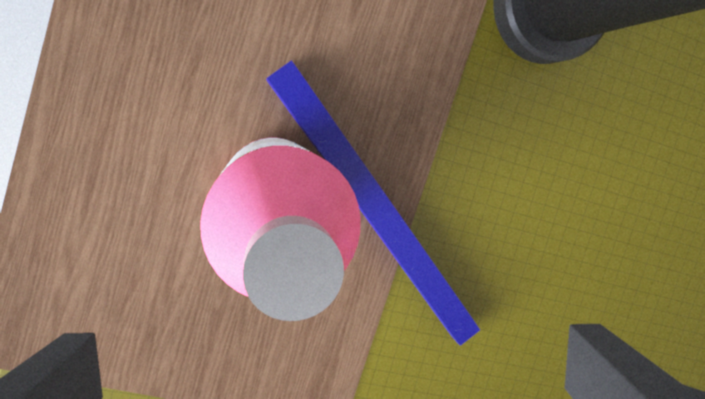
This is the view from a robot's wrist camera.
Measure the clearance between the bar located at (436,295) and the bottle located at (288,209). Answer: 7 mm
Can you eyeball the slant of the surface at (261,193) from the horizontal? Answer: 64 deg
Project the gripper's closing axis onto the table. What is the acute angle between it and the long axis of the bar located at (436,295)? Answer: 55 deg
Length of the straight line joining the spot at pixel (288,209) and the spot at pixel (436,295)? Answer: 234 mm
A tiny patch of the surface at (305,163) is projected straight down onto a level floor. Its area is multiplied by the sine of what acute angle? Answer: 26 deg
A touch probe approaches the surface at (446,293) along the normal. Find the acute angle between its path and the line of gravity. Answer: 0 deg
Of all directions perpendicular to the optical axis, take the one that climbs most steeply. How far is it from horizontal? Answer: 14 deg
